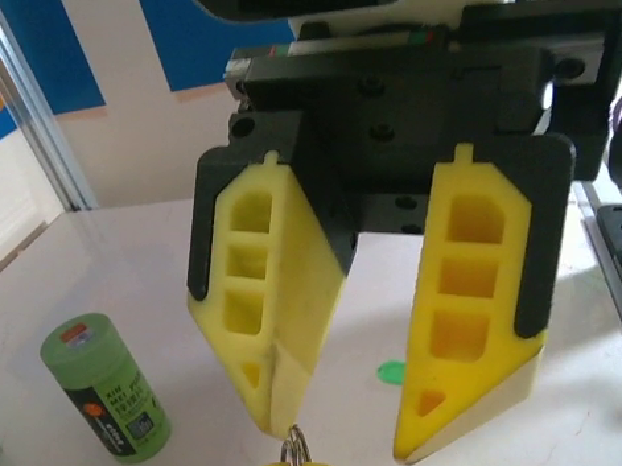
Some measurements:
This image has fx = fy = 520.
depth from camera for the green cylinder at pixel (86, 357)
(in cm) About 32.7 centimeters
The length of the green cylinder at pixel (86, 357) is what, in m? About 0.114 meters
